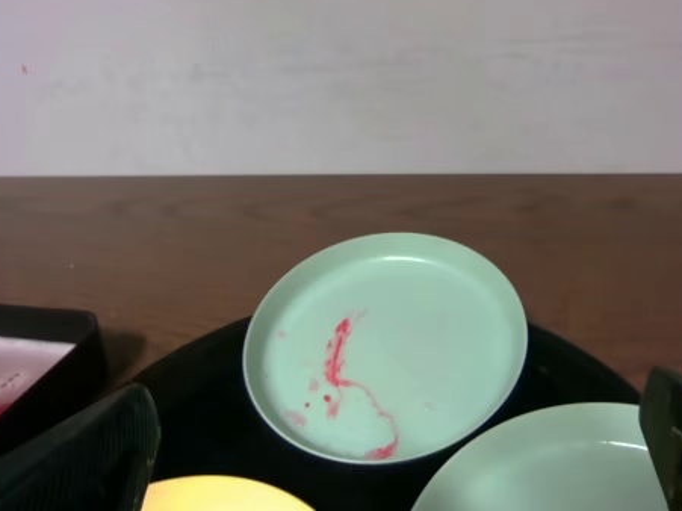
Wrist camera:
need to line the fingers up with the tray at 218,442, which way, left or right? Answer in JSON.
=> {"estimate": "left"}
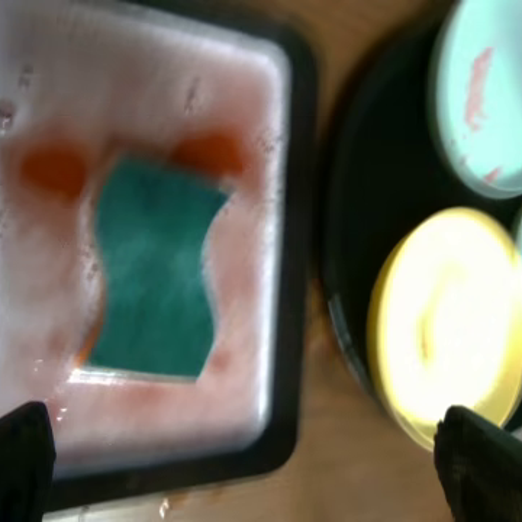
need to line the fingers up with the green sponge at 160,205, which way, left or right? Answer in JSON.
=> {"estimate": "left"}
